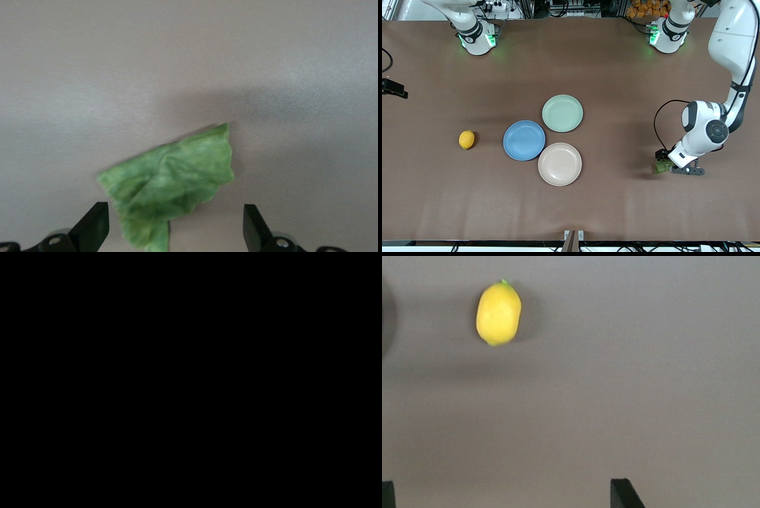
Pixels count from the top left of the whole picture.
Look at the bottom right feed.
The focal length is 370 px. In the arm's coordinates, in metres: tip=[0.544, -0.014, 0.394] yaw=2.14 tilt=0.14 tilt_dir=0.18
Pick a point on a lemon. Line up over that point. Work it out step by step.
Lemon: at (498, 313)
Where the gripper would land: (532, 325)
Error right in the image ≈ -0.044 m
Error up in the image ≈ 0.028 m
Image right, in the arm's axes = (cos(yaw), sin(yaw)) = (cos(2.14), sin(2.14)) = (-0.539, 0.842)
Image up, in the arm's axes = (-sin(yaw), cos(yaw)) = (-0.842, -0.539)
Move = error right * image right + error up * image up = -0.044 * (-0.539, 0.842) + 0.028 * (-0.842, -0.539) = (0.000, -0.052) m
New position = tip + move = (0.544, -0.014) + (0.000, -0.052) = (0.544, -0.066) m
Distance to move = sqrt(0.000^2 + (-0.052)^2) = 0.052 m
Lined up before the move (within 0.02 m)? 0.052 >= 0.02, so no
